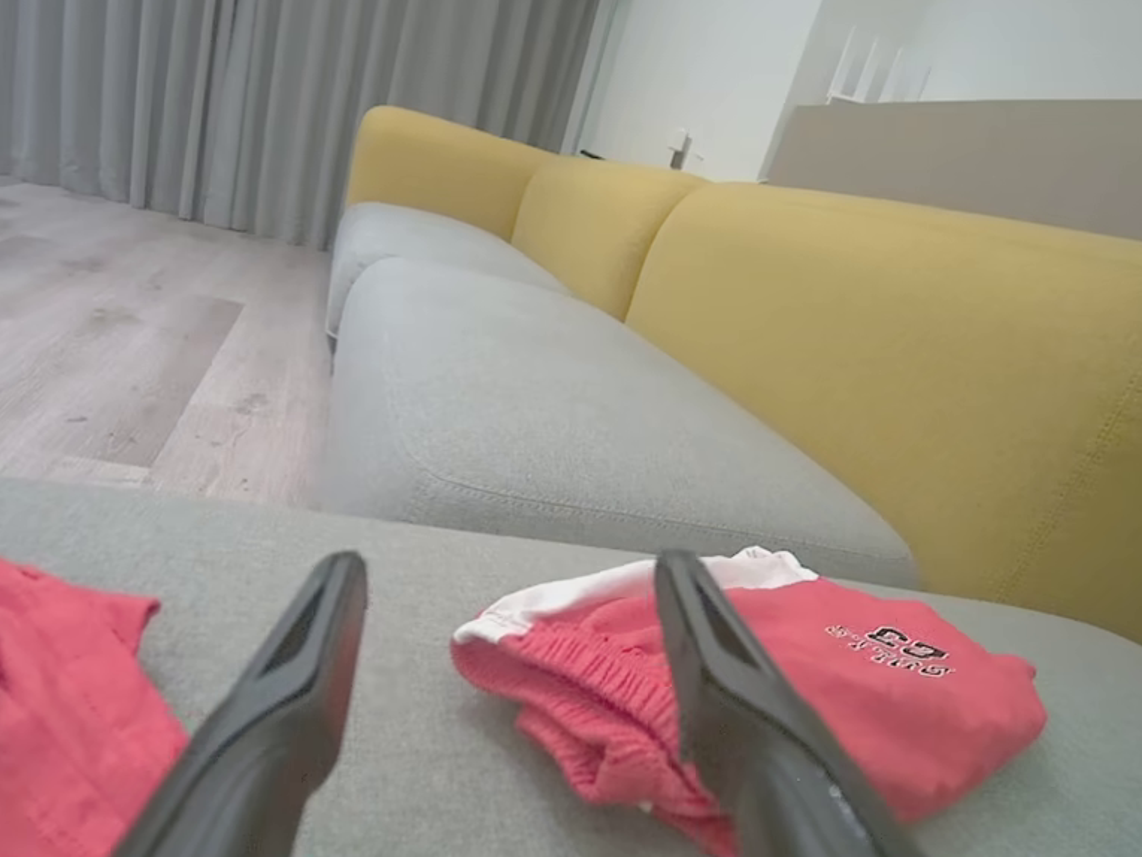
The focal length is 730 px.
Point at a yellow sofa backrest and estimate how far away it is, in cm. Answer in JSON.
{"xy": [1051, 384], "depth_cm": 68.1}
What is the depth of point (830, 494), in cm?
76.7
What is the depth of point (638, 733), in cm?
21.4
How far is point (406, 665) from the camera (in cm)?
27.5
